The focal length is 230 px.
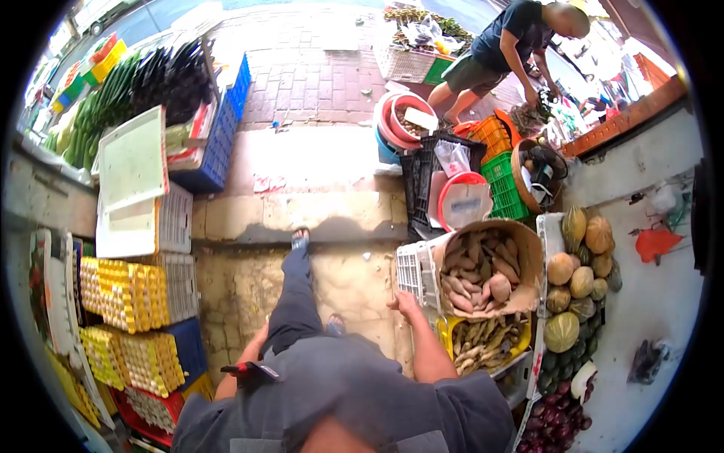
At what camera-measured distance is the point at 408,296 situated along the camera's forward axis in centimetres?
67.6

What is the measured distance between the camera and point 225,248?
124.2 cm

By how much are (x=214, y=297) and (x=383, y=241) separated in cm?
114.8

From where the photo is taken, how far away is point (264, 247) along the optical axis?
50.79 inches

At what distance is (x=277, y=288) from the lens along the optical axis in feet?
4.213

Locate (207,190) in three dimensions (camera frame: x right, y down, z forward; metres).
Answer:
(-0.946, -0.175, 1.239)

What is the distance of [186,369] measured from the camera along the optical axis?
2.727 feet

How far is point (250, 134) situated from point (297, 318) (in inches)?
52.00

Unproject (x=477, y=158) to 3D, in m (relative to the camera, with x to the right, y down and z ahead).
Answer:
(0.731, -0.361, 1.238)

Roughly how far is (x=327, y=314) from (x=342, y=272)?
28.1 centimetres

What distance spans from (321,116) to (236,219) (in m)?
0.959

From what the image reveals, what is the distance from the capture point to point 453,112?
1.635m

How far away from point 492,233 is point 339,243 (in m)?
0.866

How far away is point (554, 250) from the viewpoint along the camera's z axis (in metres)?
0.728

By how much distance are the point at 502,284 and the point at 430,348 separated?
566 mm

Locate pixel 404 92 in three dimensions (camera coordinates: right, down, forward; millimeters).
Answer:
(284, -748, 1215)

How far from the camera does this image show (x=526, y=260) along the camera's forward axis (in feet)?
2.819

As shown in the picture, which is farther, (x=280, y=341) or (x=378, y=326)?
(x=378, y=326)

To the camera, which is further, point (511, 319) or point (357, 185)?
point (357, 185)

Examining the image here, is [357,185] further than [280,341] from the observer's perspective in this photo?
Yes

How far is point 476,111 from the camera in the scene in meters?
1.981
